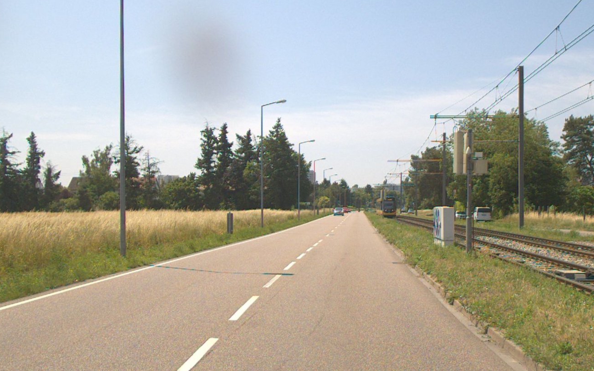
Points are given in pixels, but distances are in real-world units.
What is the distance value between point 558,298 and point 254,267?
1099 centimetres

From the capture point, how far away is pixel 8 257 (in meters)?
16.0

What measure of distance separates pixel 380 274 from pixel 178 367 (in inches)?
442

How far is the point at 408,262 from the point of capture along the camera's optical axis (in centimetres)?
2206

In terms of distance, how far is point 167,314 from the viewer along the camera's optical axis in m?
10.9

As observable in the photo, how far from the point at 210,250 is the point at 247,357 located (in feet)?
65.4

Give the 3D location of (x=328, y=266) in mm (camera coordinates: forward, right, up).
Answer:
(20254, 884, -2146)

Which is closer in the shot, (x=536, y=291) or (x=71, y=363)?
(x=71, y=363)

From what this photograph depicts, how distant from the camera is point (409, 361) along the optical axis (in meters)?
7.56

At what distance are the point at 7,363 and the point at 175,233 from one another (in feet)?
73.3

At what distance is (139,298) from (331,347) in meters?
5.41

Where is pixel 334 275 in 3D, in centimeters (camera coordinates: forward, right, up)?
(1759, 89, -207)

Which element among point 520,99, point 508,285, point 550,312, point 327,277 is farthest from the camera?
point 520,99

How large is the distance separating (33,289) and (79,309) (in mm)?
2506

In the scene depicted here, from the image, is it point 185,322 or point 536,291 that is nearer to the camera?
point 185,322

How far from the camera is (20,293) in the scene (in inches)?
508

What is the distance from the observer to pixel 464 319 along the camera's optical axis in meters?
10.6

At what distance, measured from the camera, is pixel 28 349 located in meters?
8.15

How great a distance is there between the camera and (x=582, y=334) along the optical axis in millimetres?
7526

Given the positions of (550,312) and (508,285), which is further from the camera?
(508,285)

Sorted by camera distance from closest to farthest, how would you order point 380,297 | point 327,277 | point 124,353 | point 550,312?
point 124,353, point 550,312, point 380,297, point 327,277

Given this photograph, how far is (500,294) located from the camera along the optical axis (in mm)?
11317

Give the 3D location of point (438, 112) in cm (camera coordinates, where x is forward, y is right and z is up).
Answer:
(5014, 970, 476)
